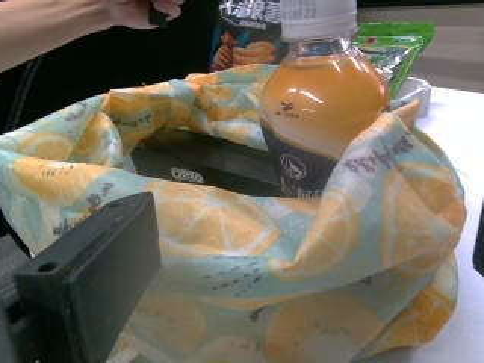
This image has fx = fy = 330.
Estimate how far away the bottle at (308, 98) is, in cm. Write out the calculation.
Actual size ≈ 5.3 cm
Edge pixels: (262, 98), (387, 98)
Size in the image = 387 - 262 = 125 px
Distance from the camera = focal length × actual size / size in the image = 330 × 5.3 / 125 = 14.0 cm
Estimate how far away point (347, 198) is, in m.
0.10
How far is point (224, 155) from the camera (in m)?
0.26
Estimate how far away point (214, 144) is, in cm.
27.9
